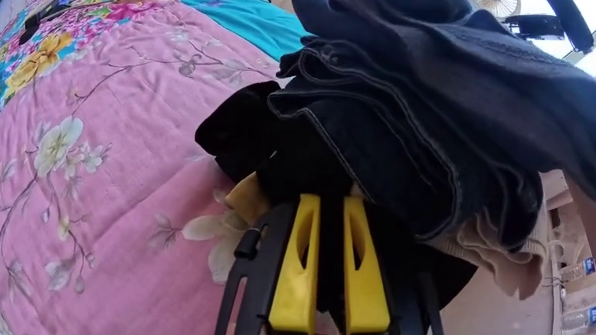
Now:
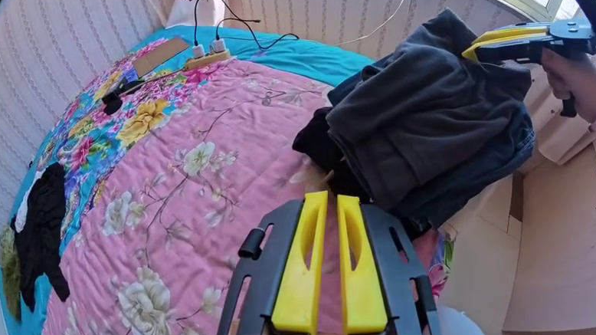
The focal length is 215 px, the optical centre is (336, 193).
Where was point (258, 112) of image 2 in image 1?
[166, 82]
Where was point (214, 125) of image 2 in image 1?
[96, 89]
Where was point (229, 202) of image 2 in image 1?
[79, 251]
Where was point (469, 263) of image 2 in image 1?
hidden
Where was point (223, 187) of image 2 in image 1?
[73, 216]
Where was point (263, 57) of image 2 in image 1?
[214, 7]
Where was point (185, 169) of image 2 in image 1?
[36, 161]
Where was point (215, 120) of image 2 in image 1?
[101, 81]
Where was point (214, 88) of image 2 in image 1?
[130, 32]
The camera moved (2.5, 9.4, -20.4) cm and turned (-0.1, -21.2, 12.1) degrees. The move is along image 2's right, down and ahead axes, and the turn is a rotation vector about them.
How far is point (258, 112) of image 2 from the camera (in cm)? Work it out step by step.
In image 1: (166, 82)
Lens distortion: too large to triangulate
Depth: about 52.9 cm
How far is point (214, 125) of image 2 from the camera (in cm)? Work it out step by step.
In image 1: (96, 89)
Lens distortion: too large to triangulate
Depth: about 50.4 cm
